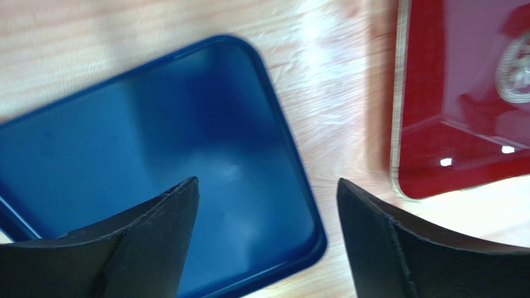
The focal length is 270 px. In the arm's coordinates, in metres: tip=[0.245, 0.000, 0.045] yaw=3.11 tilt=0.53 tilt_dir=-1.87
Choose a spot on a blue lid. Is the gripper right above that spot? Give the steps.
Blue lid: at (155, 143)
Going straight down, the gripper lands at: (258, 158)
Gap right in the image ≈ -0.066 m
Gap up in the image ≈ 0.014 m
Image right, in the arm's axes = (cos(yaw), sin(yaw)) = (cos(3.11), sin(3.11)) = (-1.000, 0.032)
Image up, in the arm's axes = (-sin(yaw), cos(yaw)) = (-0.032, -1.000)
Move = gap right · image right + gap up · image up = -0.066 · (-1.000, 0.032) + 0.014 · (-0.032, -1.000) = (0.066, -0.016) m
Target = tip + move = (0.245, 0.000) + (0.066, -0.016) = (0.311, -0.016) m
Distance to move = √(0.066² + (-0.016)²) = 0.068 m
Lined up (within 0.02 m)? 0.068 ≥ 0.02, so no
